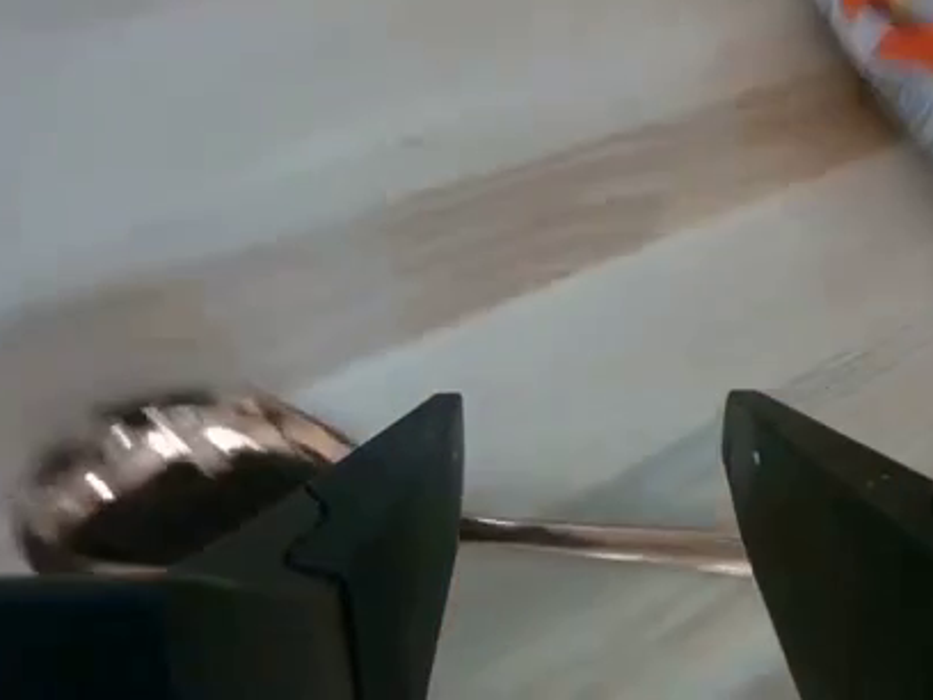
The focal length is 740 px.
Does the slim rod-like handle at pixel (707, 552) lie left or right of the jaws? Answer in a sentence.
To grasp the slim rod-like handle at pixel (707, 552), the jaws have to slide right.

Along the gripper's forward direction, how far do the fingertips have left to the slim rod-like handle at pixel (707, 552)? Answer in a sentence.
Along the tool axis, the slim rod-like handle at pixel (707, 552) sits beyond the tool tip by 3.9 centimeters.

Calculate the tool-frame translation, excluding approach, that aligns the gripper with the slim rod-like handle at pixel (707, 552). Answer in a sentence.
The alignment correction needed for the slim rod-like handle at pixel (707, 552) in gripper coordinates is 2.8 centimeters right and 5.5 centimeters down.

